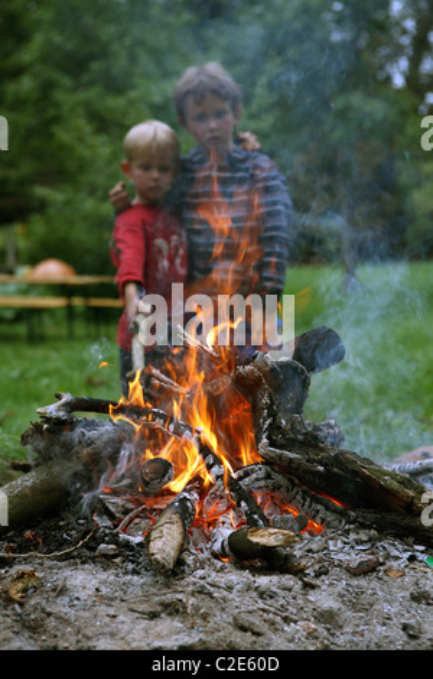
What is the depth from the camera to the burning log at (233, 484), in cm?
252.9
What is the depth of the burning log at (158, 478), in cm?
260.4
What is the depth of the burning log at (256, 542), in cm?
226.6
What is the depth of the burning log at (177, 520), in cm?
227.0
